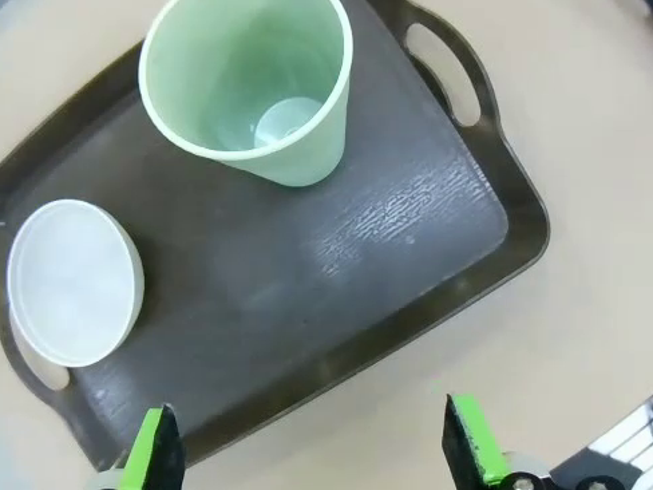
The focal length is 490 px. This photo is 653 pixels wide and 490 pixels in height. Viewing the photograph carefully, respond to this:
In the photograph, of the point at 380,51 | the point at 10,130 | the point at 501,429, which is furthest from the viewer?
the point at 10,130

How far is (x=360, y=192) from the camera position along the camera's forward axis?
1.157ft

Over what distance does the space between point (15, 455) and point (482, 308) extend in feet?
1.46

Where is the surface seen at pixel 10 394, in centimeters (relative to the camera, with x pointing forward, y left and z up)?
(37.6, 30.0, -13.5)

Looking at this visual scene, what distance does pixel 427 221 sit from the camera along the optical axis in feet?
1.13

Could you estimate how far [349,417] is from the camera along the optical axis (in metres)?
0.34

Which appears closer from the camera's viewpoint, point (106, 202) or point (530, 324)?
point (530, 324)

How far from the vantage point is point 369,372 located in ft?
1.12

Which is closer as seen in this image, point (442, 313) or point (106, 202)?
point (442, 313)

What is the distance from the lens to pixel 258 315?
1.156 ft

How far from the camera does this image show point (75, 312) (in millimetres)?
347

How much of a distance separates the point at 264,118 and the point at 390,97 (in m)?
0.10

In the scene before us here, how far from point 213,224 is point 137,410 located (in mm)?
162

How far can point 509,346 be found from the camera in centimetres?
33.4

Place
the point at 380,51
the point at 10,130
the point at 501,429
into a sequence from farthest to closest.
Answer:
the point at 10,130, the point at 380,51, the point at 501,429

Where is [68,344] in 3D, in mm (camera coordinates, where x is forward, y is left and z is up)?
(339, 203, -75)

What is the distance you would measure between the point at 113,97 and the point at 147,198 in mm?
100

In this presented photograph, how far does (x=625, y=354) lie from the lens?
32.3 centimetres

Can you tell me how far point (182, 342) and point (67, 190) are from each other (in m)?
0.17

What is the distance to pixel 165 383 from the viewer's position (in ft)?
1.16

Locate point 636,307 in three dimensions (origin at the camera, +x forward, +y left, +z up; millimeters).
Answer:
(326, -243, -46)

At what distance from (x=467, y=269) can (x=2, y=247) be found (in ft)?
1.32

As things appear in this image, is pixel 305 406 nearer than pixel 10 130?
Yes
